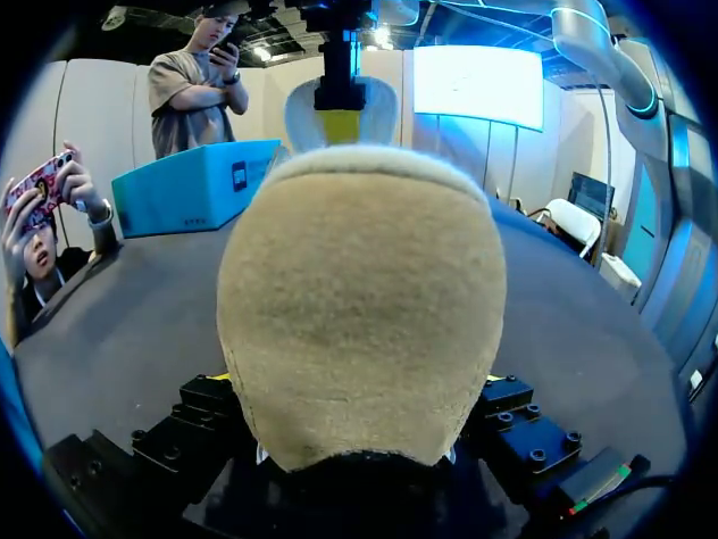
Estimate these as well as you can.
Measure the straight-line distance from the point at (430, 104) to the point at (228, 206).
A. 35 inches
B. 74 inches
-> B. 74 inches
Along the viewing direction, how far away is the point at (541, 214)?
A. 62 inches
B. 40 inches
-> B. 40 inches
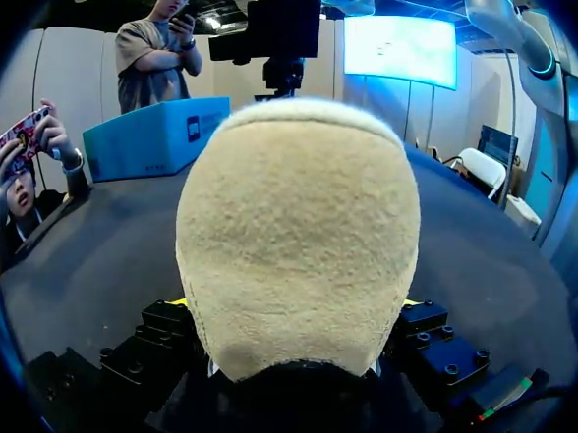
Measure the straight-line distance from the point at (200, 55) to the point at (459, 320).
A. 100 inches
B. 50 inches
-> B. 50 inches
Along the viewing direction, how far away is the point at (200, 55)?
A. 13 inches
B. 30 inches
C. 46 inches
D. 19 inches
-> B. 30 inches
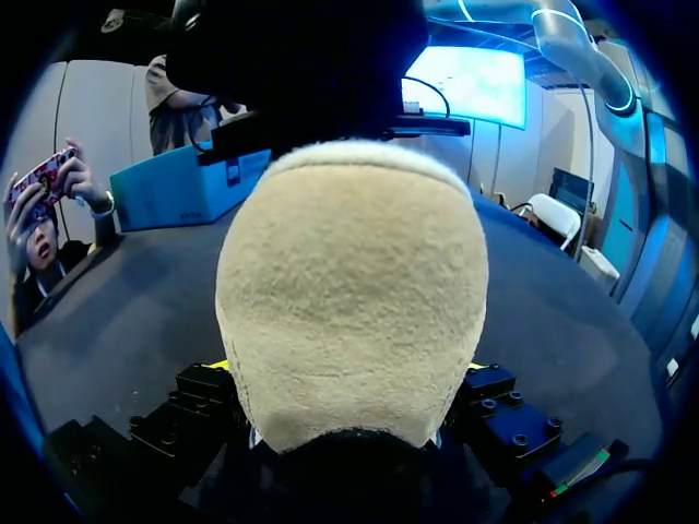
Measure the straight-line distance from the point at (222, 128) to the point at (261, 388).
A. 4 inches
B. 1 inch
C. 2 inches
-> A. 4 inches
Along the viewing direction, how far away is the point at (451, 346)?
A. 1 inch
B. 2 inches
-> B. 2 inches
